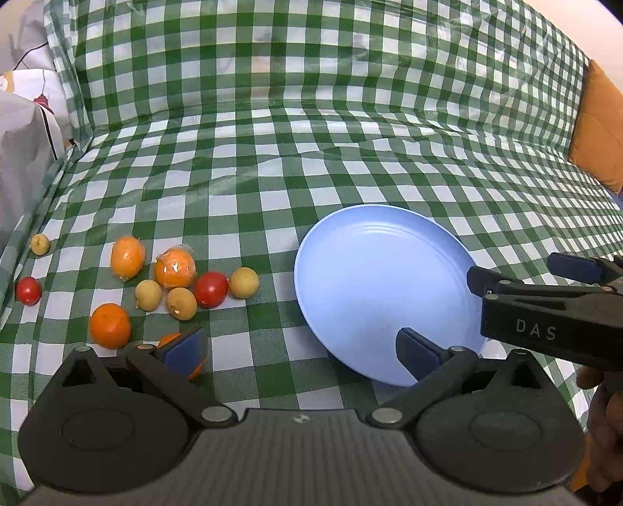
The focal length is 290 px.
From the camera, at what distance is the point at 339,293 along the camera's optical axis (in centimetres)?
26.0

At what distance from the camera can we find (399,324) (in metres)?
0.246

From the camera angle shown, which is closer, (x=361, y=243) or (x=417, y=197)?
(x=361, y=243)

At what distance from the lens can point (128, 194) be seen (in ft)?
1.015

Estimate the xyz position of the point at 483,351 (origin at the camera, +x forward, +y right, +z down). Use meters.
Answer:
(0.235, 0.177, 0.091)

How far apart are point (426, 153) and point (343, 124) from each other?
0.151 metres

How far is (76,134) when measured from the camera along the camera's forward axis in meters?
0.346

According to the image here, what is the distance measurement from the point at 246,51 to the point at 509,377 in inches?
21.15

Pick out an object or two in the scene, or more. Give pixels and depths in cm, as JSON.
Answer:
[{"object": "oranges", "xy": [127, 259], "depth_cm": 23.2}, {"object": "blue plate", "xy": [370, 273], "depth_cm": 27.8}, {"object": "red tomatoes", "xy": [210, 288], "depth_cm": 23.2}, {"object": "green checked cloth", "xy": [273, 187], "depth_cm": 34.5}, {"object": "small yellow fruits", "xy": [243, 282], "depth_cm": 24.1}]

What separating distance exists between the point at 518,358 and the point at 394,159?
0.396 meters

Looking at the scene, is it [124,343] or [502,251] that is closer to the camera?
[124,343]

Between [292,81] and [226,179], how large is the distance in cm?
25.8

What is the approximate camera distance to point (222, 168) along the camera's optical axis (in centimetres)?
35.8

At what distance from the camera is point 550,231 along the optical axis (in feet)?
1.197

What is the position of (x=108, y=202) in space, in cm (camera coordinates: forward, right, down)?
(30.0, -24.6, -7.1)

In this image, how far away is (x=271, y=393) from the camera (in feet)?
0.659

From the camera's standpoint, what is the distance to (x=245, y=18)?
0.347 meters

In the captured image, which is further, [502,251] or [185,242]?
[502,251]
